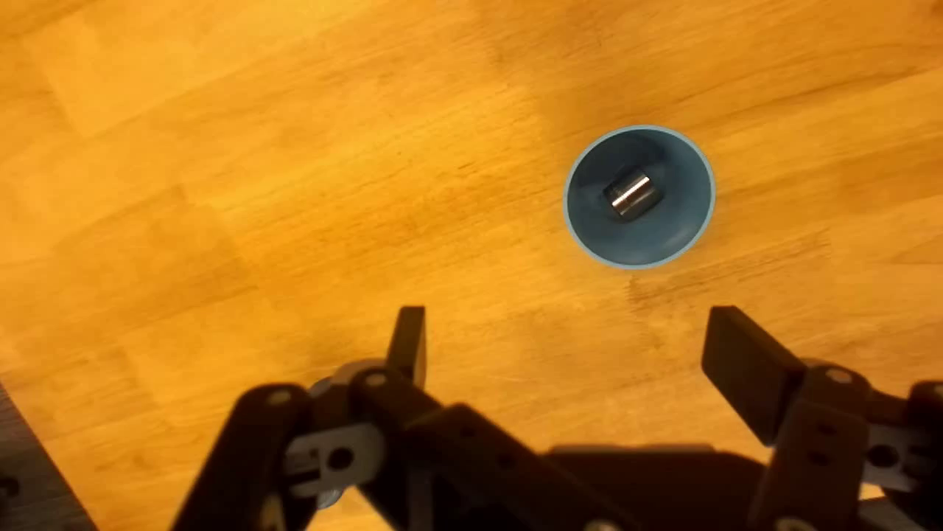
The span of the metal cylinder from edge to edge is three centimetres.
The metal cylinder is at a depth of thirty-five centimetres.
